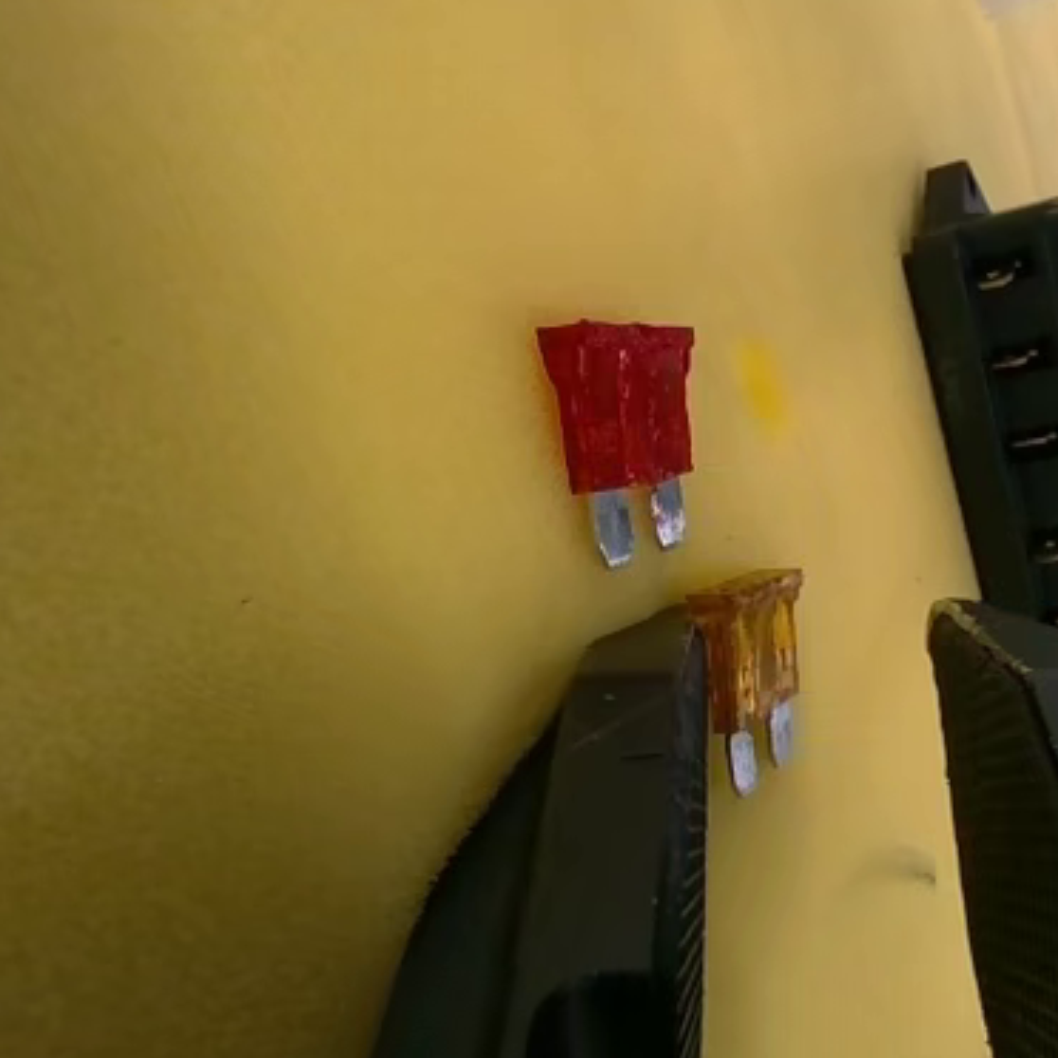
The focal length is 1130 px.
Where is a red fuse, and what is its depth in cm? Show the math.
Pixel: (615, 371)
Edge pixels: (615, 325), (615, 564)
Span in pixels = 564 - 325 = 239 px
Physical span: about 2.0 cm
Distance from the camera = focal length * physical span / span in pixels = 1130 * 2.0 / 239 = 9.5 cm
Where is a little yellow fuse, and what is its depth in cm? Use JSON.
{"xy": [743, 618], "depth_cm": 10.3}
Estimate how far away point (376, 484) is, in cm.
7.3
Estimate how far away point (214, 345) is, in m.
0.06
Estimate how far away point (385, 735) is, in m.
0.07
